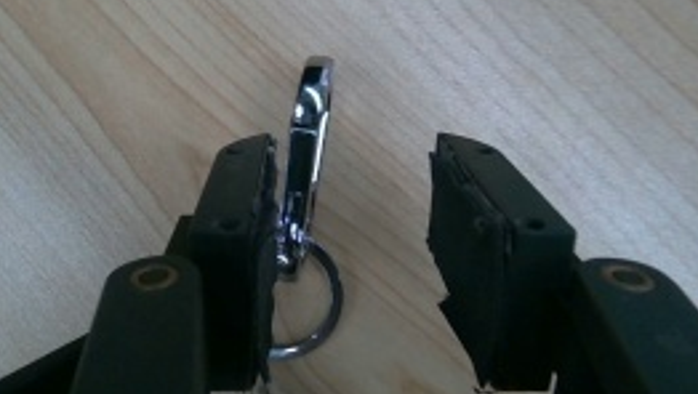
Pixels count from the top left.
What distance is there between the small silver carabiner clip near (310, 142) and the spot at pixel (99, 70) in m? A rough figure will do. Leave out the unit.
0.06

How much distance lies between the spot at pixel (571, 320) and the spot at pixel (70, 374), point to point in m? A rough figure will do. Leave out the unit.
0.06

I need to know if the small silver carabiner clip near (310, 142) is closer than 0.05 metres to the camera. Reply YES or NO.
NO

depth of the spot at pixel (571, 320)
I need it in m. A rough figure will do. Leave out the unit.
0.07

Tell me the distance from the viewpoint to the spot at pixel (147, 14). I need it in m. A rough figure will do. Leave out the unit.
0.14

